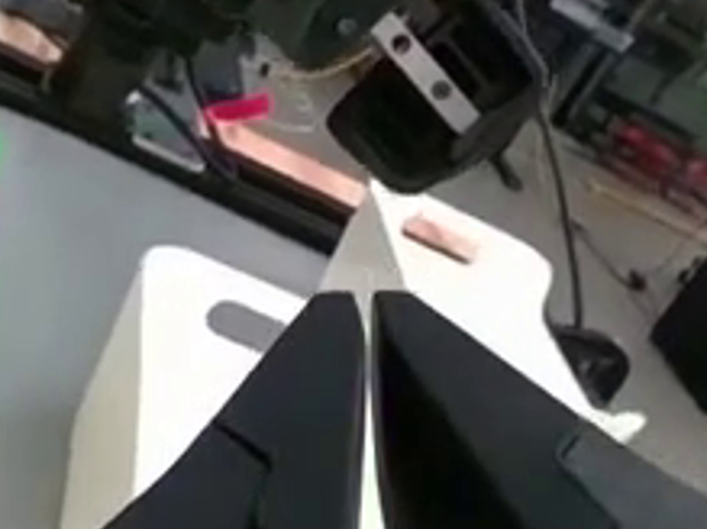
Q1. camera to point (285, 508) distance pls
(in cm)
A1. 6.5cm

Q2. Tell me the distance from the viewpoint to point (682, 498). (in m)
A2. 0.067m

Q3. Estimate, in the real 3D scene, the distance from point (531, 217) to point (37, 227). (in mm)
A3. 3547mm

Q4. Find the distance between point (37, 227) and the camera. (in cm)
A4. 54.6cm

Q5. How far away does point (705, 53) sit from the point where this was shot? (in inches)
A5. 185.1in

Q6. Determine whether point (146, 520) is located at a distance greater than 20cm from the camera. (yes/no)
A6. no

